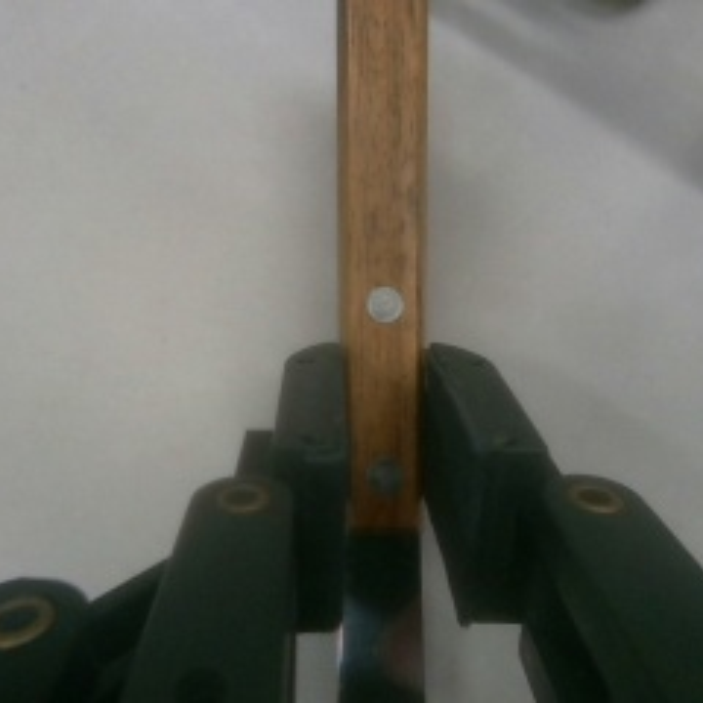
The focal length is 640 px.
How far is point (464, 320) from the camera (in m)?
0.128
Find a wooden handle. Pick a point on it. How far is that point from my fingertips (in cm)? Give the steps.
Where the fingertips would meet: pixel (377, 400), depth ≈ 11.2 cm
Wooden handle: pixel (382, 51), depth ≈ 8.6 cm
Forward = object depth - fingertip depth = 8.6 - 11.2 = -2.6 cm
Right of the fingertips ≈ -0.1 cm
Down from the fingertips ≈ -4.9 cm
Straight-line distance = √(forward² + right² + down²) = √((-2.6)² + (-0.1)² + (-4.9)²) = 5.5 cm
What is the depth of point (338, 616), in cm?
7.5
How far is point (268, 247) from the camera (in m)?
0.135
